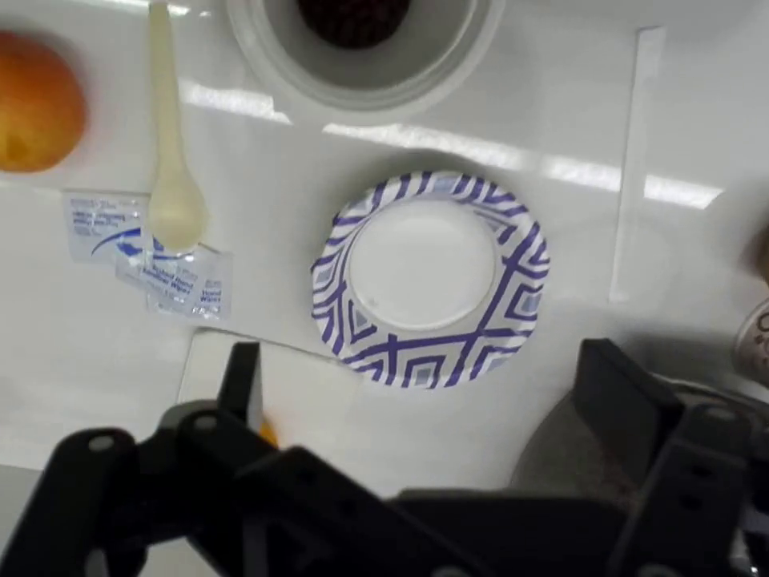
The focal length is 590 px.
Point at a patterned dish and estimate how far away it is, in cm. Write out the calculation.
Location: (429, 359)
Endpoints: (312, 280), (545, 280)
Span in the image = 545 - 312 = 233 px
True span ~ 14.5 cm
Distance from the camera = focal length * true span / span in the image = 590 * 14.5 / 233 = 36.7 cm
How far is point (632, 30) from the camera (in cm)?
32.5
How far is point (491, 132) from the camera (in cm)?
35.2
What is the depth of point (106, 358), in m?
0.432
